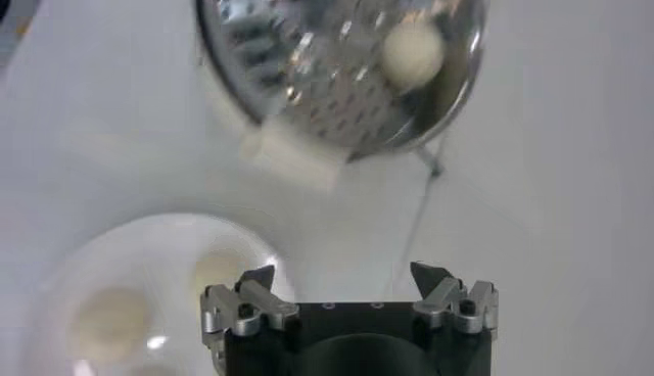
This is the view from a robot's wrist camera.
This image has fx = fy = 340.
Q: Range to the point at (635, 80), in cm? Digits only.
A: 83.2
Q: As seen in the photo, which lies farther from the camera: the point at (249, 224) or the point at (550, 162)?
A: point at (550, 162)
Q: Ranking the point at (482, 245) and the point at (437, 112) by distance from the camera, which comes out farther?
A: point at (482, 245)
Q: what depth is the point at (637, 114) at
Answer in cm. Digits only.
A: 83.8
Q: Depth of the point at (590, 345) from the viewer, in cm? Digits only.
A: 80.6
